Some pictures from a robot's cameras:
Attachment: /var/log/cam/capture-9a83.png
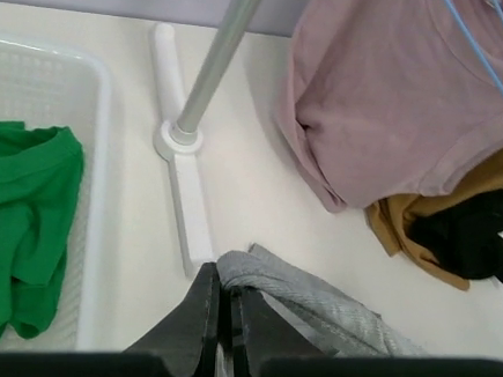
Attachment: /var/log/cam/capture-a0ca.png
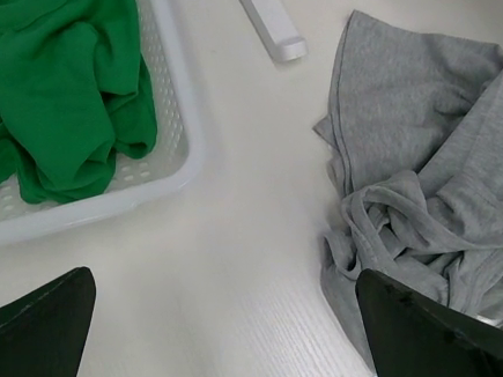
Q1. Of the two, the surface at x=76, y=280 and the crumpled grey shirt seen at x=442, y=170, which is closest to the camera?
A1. surface at x=76, y=280

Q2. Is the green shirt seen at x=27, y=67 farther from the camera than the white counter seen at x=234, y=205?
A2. no

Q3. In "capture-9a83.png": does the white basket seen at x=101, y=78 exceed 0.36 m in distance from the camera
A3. yes

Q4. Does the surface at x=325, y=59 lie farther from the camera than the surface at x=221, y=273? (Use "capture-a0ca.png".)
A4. yes

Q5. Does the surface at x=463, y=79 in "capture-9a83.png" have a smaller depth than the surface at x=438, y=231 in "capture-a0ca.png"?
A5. no

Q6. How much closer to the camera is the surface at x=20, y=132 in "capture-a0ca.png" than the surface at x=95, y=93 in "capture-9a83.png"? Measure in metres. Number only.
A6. 0.113

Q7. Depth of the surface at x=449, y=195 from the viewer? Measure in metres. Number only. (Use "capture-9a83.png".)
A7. 0.597

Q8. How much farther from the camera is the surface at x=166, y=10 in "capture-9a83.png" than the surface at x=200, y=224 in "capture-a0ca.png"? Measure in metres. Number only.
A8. 0.262

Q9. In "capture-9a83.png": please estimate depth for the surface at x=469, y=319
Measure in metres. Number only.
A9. 0.636

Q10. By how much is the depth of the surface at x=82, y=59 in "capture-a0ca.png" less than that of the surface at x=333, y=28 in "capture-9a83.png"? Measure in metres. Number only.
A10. 0.209

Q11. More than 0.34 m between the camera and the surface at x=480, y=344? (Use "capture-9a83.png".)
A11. yes

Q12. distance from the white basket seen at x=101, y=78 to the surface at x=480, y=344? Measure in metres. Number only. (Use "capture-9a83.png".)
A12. 0.601

